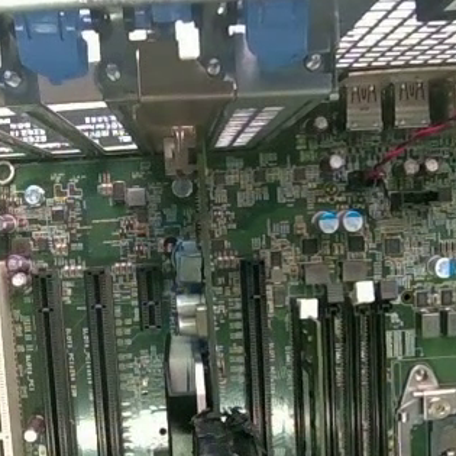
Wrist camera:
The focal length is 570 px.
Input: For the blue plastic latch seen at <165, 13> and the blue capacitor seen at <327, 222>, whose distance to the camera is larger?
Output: blue capacitor
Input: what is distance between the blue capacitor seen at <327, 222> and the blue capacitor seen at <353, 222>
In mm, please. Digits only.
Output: 10
